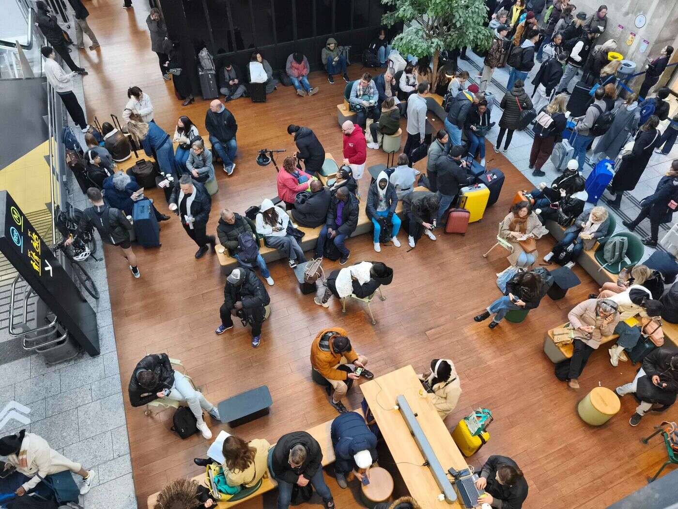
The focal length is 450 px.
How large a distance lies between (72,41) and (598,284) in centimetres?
1475

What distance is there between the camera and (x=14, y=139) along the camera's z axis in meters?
8.38

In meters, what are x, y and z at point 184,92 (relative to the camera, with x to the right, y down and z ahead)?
(-3.87, -4.04, 11.20)

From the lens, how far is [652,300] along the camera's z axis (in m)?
5.79

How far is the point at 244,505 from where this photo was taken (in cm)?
535

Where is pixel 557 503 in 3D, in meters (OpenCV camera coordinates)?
(2.62, 2.98, 5.36)

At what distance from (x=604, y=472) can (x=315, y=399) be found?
12.3ft

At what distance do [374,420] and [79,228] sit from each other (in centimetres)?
546

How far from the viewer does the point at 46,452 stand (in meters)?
4.67

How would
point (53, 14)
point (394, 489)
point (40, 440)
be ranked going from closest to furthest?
1. point (40, 440)
2. point (394, 489)
3. point (53, 14)

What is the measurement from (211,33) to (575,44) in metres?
8.80

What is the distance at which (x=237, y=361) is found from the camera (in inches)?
259

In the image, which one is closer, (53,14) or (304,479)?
(304,479)

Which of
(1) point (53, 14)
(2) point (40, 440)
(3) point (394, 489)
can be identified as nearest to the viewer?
(2) point (40, 440)

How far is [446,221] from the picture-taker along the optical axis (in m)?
8.27

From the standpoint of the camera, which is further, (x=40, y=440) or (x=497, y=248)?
(x=497, y=248)

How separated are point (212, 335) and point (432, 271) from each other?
3.79 metres

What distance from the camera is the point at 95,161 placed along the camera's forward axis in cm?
764

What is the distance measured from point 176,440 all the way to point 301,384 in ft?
5.82

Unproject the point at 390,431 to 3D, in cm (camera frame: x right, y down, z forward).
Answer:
(59, 203, 514)

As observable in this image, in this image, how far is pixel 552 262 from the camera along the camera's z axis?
311 inches

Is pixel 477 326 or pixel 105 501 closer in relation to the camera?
pixel 105 501

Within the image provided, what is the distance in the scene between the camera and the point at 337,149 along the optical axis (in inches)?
393
